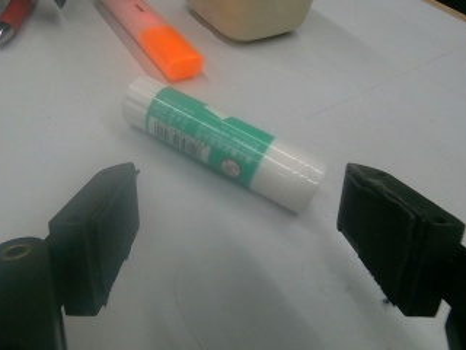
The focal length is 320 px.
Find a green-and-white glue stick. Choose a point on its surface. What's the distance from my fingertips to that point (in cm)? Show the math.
Where the fingertips would meet: pixel (238, 193), depth: about 11.2 cm
Green-and-white glue stick: pixel (222, 143), depth: about 13.6 cm
Ahead = object depth - fingertip depth = 13.6 - 11.2 = 2.4 cm
Right of the fingertips: about -0.5 cm
Down from the fingertips: about -2.0 cm
Total distance = sqrt(ahead^2 + right^2 + down^2) = sqrt(2.4^2 + (-0.5)^2 + (-2.0)^2) = 3.2 cm
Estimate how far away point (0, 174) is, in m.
0.135
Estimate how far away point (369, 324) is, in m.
0.119
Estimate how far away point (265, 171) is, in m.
0.133
